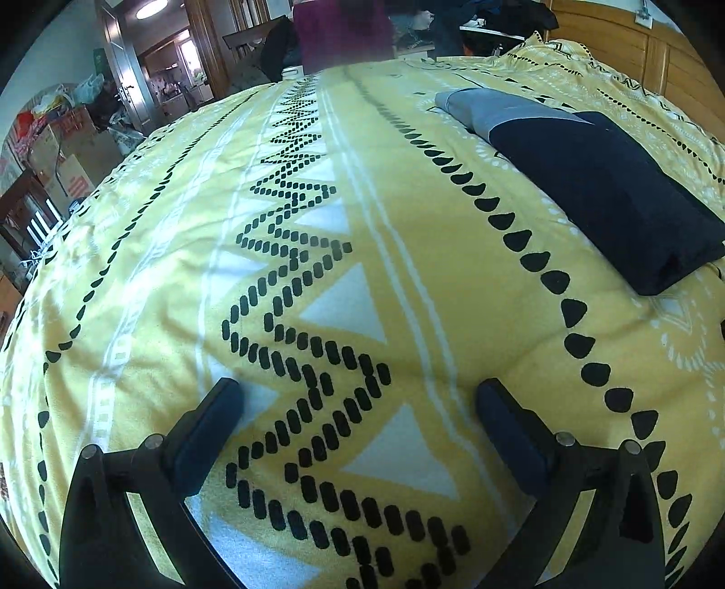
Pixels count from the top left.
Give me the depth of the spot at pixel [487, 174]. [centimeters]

18.1 cm.

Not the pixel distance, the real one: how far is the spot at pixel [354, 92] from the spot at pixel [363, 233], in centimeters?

43.6 cm.

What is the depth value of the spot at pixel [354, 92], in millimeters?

409 mm.

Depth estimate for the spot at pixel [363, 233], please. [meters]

0.150 m.

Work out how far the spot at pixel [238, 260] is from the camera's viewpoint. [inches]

5.7 in.

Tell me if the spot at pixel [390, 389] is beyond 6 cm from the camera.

Yes.

